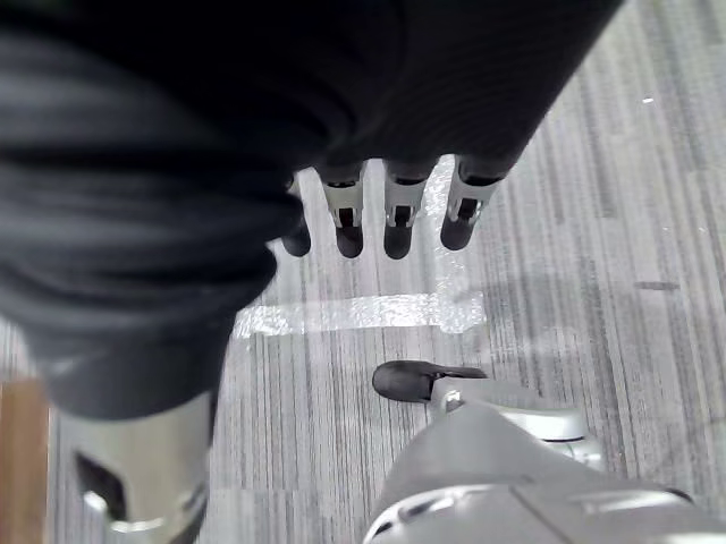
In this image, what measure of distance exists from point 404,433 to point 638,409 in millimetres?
360

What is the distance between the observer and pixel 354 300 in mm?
652

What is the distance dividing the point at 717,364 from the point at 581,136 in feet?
1.303

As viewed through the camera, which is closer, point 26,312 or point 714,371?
point 26,312

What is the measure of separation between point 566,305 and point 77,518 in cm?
99.1

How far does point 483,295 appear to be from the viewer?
60.1 centimetres

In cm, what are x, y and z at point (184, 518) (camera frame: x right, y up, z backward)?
(-5.8, -8.2, -12.9)

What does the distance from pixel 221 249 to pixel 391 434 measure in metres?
0.628

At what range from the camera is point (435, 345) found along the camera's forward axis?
61.8 centimetres

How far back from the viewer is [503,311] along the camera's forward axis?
594mm

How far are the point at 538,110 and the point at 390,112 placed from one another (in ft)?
0.115

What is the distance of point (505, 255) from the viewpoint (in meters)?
0.593

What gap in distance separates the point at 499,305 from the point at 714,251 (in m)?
0.308

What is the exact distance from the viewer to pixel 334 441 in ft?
2.156

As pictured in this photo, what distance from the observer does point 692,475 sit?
532 millimetres

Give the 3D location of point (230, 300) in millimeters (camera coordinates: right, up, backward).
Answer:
(-25, -3, -79)

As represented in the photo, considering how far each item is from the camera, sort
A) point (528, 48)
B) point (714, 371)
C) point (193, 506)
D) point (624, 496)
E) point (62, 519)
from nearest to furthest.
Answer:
point (528, 48) < point (193, 506) < point (624, 496) < point (714, 371) < point (62, 519)

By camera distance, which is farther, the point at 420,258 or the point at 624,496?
the point at 420,258

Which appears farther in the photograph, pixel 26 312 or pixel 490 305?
pixel 490 305

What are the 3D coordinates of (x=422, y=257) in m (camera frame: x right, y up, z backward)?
(0.135, 0.055, -0.623)

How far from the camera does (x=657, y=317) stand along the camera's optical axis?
543 millimetres

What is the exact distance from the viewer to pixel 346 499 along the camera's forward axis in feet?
2.128

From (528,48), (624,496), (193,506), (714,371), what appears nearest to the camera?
(528,48)
